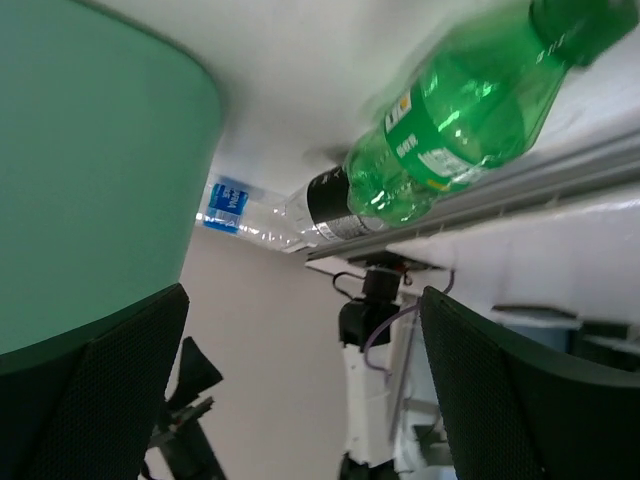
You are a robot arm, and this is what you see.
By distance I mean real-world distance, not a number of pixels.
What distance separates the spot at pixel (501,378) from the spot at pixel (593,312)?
Measured point to point, the spot at pixel (501,378) and the spot at pixel (593,312) are 77.0 cm apart.

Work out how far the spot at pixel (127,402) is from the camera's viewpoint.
In this image, the depth of the spot at pixel (127,402) is roughly 10.3 cm.

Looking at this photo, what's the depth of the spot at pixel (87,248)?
The distance between the lens and the spot at pixel (87,248) is 20.3 cm.

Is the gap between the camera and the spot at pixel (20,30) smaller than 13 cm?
No.

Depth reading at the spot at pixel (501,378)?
The spot at pixel (501,378) lies at roughly 8.2 cm from the camera.

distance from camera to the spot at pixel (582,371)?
Measured from the camera, the spot at pixel (582,371) is 6.8 cm away.

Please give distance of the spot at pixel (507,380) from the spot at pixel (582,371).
Straight-line distance, the spot at pixel (507,380) to the spot at pixel (582,371): 1.5 cm.

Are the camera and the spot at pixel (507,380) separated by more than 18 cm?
No.

